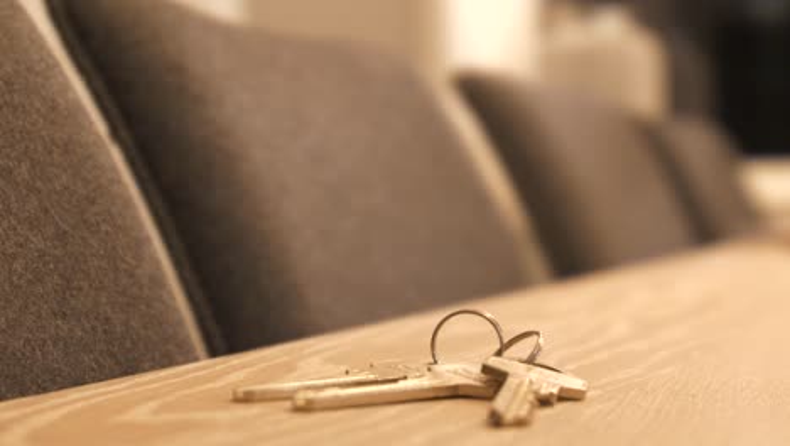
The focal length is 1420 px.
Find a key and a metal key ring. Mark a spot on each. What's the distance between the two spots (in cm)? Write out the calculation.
Key: pixel (405, 389), depth ≈ 37.3 cm
Metal key ring: pixel (471, 313), depth ≈ 41.9 cm
Difference across the image ≈ 2.6 cm
Depth difference = 41.9 - 37.3 = 4.6 cm
Straight-line distance = √(difference across the image² + depth difference²) = √(2.6² + 4.6²) = 5.3 cm
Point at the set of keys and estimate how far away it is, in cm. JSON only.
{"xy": [436, 384], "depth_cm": 37.6}
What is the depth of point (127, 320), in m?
0.472
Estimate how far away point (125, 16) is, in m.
0.581
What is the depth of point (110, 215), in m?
0.477
